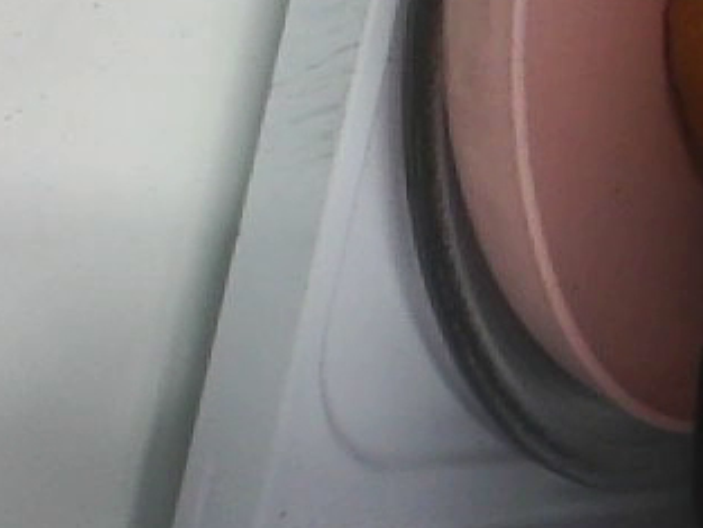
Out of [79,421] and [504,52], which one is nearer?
[504,52]

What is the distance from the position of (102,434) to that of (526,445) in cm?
10.0

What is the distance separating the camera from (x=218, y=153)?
10.25 inches

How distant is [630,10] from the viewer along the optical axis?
0.26m

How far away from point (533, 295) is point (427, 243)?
3.1cm

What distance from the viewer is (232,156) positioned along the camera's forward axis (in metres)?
0.26

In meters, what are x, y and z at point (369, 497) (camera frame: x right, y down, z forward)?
(0.004, 0.050, 0.253)

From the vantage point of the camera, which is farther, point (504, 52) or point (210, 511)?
point (210, 511)

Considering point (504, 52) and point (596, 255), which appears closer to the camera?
point (504, 52)

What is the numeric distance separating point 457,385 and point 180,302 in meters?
0.07

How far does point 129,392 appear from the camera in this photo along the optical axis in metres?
0.26

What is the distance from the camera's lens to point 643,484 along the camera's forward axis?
31.3 centimetres

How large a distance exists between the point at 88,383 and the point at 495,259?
0.315ft

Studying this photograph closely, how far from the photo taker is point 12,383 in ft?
0.79

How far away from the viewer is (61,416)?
0.25 meters

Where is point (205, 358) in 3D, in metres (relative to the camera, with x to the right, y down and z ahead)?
(-0.035, 0.022, 0.272)

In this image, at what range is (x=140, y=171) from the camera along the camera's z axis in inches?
9.78

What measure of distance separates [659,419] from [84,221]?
131 millimetres

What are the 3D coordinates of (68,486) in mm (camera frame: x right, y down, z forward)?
(-64, 50, 259)

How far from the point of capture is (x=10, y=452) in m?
0.25

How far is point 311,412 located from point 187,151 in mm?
66
